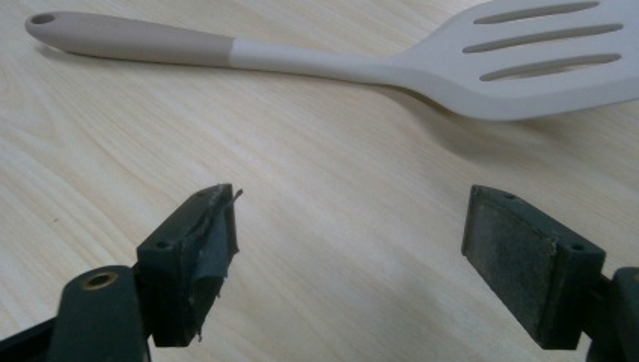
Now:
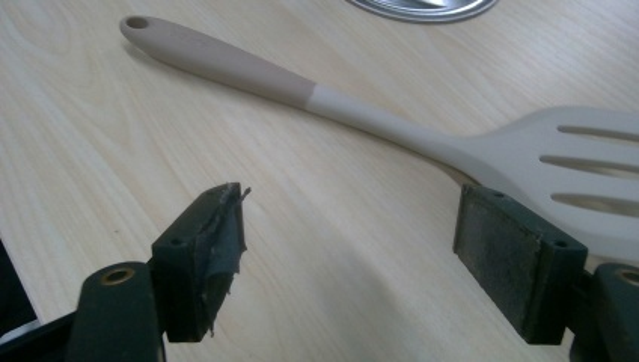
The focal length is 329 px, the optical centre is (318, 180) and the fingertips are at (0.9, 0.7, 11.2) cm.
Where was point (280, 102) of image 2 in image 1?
[205, 66]
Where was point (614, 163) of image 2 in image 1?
[541, 34]
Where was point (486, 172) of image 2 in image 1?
[418, 79]
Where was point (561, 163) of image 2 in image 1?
[485, 49]
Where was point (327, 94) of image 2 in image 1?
[247, 45]
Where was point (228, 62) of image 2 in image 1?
[142, 37]
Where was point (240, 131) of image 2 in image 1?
[170, 101]
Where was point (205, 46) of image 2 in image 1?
[116, 26]
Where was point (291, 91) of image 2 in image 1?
[211, 51]
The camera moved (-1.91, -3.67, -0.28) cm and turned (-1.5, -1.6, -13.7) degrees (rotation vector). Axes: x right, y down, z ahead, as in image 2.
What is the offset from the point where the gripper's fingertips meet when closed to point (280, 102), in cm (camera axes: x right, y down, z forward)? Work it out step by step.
Match in image 1: (205, 66)
Lens distortion: small
Corrected for the turn = (205, 66) rotated by (1.5, 1.6, 13.7) degrees = (245, 35)
Shift in y = 35 - 102 = -67 px
Pixels from centre = 35 - 180 = -145 px
Depth = (focal length * move down - pixels from centre * move ahead) / shift = (329 * (-3.67) - (-145) * (-0.28)) / (-67) = (-1207.43 - 40.6) / (-67) = -1248.03 / (-67) = 18.6 cm
Right of the camera = (x - centre x) * depth / focal length = (280 - 318) * 18.6 / 329 = -2.1 cm
Down from the camera = (y - centre y) * depth / focal length = (102 - 180) * 18.6 / 329 = -4.4 cm
Offset = (right, down, depth) - fingertips = (-2.1, -4.4, 18.6) - (0.9, 0.7, 11.2) = (-3.0, -5.1, 7.4) cm
Is that point where the fingertips would close? no
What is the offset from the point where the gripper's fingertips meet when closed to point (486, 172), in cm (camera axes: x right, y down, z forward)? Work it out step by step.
Match in image 1: (418, 79)
Lens distortion: small
Corrected for the turn = (418, 79) rotated by (1.5, 1.6, 13.7) degrees = (451, 97)
Shift in y = 97 - 172 = -75 px
Pixels from centre = 97 - 180 = -83 px
Depth = (focal length * move down - pixels from centre * move ahead) / shift = (329 * (-3.67) - (-83) * (-0.28)) / (-75) = (-1207.43 - 23.24) / (-75) = -1230.67 / (-75) = 16.4 cm
Right of the camera = (x - centre x) * depth / focal length = (486 - 318) * 16.4 / 329 = 8.4 cm
Down from the camera = (y - centre y) * depth / focal length = (172 - 180) * 16.4 / 329 = -0.4 cm
Offset = (right, down, depth) - fingertips = (8.4, -0.4, 16.4) - (0.9, 0.7, 11.2) = (7.5, -1.1, 5.2) cm
Is that point where the fingertips would close? no
